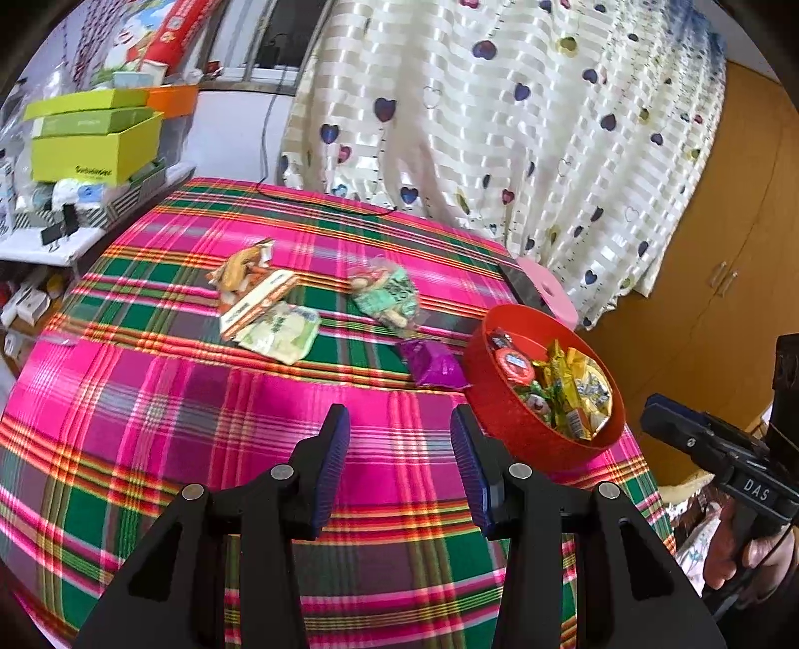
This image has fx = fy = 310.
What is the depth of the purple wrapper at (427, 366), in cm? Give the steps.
Real size ≈ 4.4 cm
Edges: (411, 375), (452, 354)
Size in the image = √((452 - 411)² + (375 - 354)²) = 46 px
Distance from the camera = focal length · real size / size in the image = 310 · 4.4 / 46 = 29.7 cm
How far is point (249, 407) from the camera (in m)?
0.215
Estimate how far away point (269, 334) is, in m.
0.248
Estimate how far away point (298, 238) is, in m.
0.420
